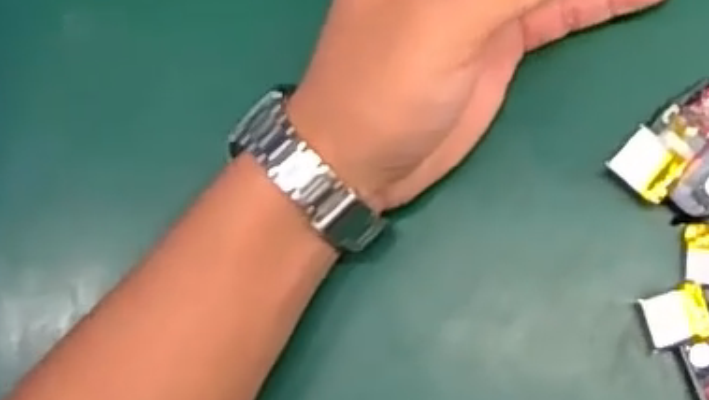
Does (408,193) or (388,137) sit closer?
(388,137)

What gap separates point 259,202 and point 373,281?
57mm

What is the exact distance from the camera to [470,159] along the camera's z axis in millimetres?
378

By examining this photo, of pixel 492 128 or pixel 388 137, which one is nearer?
pixel 388 137

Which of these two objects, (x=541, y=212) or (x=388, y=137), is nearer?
(x=388, y=137)

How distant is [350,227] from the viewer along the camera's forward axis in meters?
0.35

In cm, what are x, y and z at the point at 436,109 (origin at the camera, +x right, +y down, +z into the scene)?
(2.4, -2.6, 31.7)

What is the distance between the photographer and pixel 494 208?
37.6cm

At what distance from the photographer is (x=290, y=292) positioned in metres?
0.35

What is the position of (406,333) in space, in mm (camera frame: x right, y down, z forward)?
(18, 47, 373)

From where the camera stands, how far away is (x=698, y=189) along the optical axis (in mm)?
359

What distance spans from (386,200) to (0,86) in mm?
164

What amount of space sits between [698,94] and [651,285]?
0.07 metres

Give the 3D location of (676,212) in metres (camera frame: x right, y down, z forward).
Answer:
(0.111, 0.004, 0.363)

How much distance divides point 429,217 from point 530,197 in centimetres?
3.6

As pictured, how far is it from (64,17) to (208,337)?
14.9 centimetres

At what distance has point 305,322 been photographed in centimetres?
37.1

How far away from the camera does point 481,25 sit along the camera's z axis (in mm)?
313

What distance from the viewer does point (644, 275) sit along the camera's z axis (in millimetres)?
363

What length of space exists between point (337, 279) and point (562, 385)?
8.7cm

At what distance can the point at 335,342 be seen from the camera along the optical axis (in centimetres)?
37.2
